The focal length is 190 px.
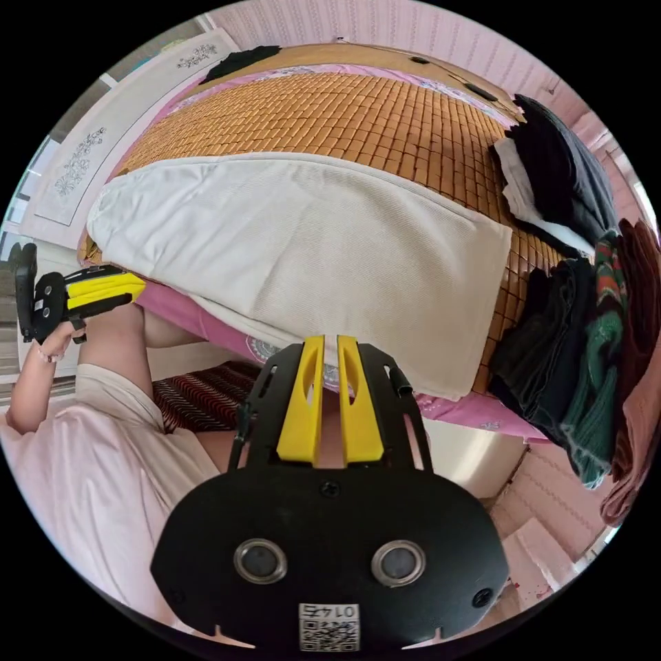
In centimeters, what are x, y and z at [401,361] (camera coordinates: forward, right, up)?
(23.9, 9.0, -3.0)

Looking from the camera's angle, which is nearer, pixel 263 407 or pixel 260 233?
pixel 263 407

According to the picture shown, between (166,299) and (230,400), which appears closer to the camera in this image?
(166,299)

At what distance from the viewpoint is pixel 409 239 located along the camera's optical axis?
9.15 inches

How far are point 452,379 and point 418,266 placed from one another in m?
0.159

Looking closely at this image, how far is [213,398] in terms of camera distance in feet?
1.621

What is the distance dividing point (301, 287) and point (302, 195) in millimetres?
151

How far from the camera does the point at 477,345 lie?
0.220m

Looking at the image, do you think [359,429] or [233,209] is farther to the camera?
[233,209]

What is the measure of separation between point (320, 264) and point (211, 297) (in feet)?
0.567

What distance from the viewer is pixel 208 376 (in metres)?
0.612

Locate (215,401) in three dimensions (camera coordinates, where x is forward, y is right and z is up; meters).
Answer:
(0.482, -0.343, -0.185)

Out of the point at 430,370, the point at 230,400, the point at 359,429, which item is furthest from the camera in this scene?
the point at 230,400

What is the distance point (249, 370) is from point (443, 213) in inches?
36.31

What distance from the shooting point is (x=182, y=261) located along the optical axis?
0.843ft

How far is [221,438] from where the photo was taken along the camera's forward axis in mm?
306

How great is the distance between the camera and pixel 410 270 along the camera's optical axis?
0.236m

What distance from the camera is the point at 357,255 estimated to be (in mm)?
243

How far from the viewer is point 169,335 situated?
22.95 inches

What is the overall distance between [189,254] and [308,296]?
0.767 feet

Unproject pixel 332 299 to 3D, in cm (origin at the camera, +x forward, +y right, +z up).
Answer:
(24.5, 0.0, 5.1)

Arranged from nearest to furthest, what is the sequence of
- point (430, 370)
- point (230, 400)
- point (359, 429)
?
point (359, 429)
point (430, 370)
point (230, 400)

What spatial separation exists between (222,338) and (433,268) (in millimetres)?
361
